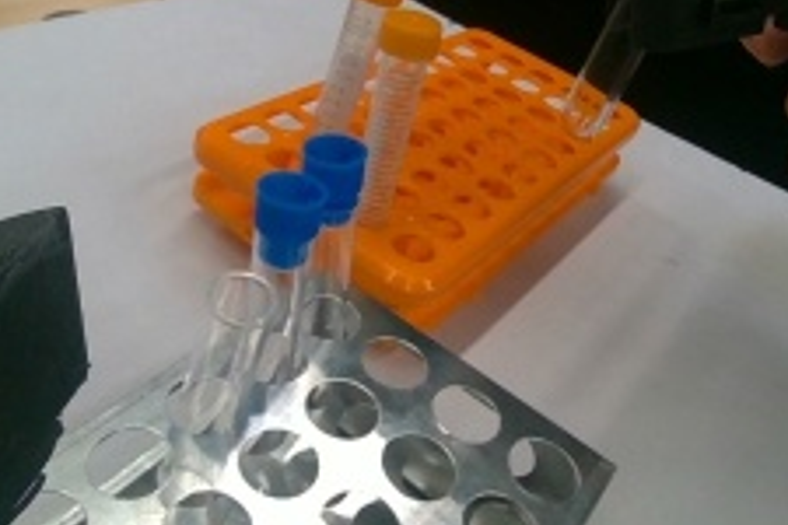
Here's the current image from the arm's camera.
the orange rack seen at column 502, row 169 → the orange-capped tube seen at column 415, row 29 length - 124 mm
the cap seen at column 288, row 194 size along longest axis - 21 mm
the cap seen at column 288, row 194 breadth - 14 mm
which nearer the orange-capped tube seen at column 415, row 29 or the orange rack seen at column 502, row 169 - the orange-capped tube
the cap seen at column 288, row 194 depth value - 174 mm
